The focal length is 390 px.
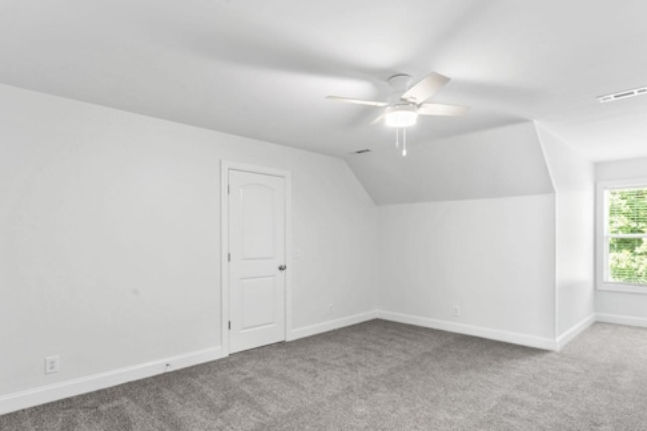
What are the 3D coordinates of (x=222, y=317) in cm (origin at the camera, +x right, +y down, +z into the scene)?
(-109, 112, 433)

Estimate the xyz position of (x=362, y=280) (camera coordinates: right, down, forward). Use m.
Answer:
(0.62, 1.00, 5.94)

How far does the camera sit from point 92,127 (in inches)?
142

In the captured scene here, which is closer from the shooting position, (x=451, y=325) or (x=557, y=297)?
(x=557, y=297)

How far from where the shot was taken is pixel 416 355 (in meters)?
4.17

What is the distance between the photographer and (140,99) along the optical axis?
3.45 m

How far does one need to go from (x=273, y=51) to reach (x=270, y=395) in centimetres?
261

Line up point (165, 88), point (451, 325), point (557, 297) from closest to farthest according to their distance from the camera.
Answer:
1. point (165, 88)
2. point (557, 297)
3. point (451, 325)

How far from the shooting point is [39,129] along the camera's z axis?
3.35m

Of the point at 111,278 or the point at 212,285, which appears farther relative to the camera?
the point at 212,285

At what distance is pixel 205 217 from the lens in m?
4.28

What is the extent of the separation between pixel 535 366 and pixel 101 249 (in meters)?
4.24

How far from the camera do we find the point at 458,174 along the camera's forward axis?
16.0ft

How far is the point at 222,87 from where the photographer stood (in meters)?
3.11

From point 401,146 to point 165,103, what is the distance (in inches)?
108

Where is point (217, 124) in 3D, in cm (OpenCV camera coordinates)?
(-106, -92, 413)

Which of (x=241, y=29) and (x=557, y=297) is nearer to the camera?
(x=241, y=29)

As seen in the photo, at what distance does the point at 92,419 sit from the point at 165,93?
8.25 feet

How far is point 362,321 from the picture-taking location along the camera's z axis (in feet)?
19.2

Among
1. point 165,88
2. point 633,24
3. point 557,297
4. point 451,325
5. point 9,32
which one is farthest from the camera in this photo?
point 451,325

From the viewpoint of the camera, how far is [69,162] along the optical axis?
3.47m

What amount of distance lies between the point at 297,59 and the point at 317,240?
3095 mm

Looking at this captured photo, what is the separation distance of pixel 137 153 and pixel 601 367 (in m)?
4.94
